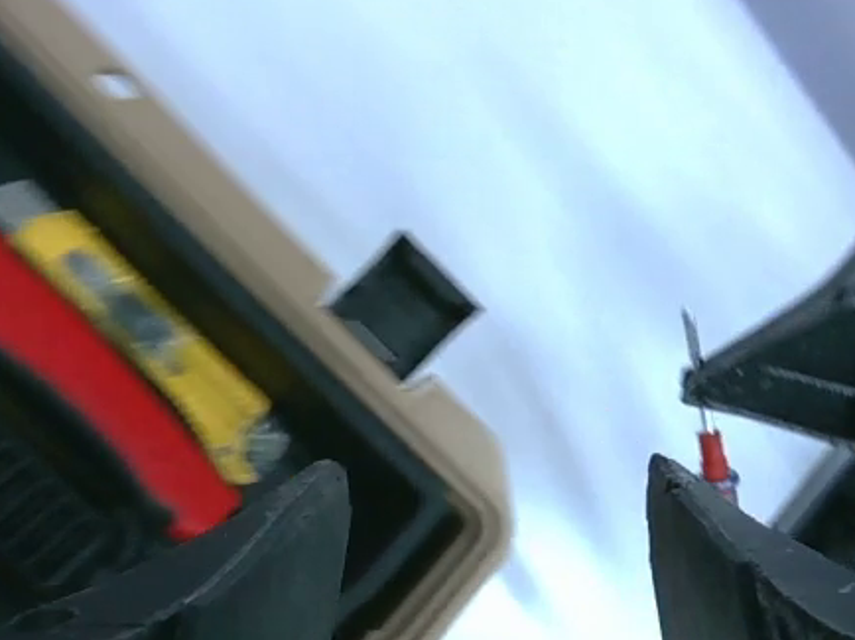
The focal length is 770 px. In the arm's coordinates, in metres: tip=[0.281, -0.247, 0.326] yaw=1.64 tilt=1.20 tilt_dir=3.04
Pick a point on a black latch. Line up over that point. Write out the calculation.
Black latch: at (402, 306)
Where the gripper would land: (283, 567)
Gap right in the picture ≈ 0.025 m
Gap up in the picture ≈ 0.105 m
Picture right, in the arm's axes = (cos(yaw), sin(yaw)) = (cos(1.64), sin(1.64)) = (-0.069, 0.998)
Picture up, in the arm's axes = (-sin(yaw), cos(yaw)) = (-0.998, -0.069)
Move = gap right × picture right + gap up × picture up = 0.025 × (-0.069, 0.998) + 0.105 × (-0.998, -0.069) = (-0.107, 0.018) m
Goal = tip + move = (0.281, -0.247) + (-0.107, 0.018) = (0.174, -0.229) m
Distance to move = √((-0.107)² + 0.018²) = 0.109 m
Lined up to begin with (within 0.02 m)? 0.109 ≥ 0.02, so no
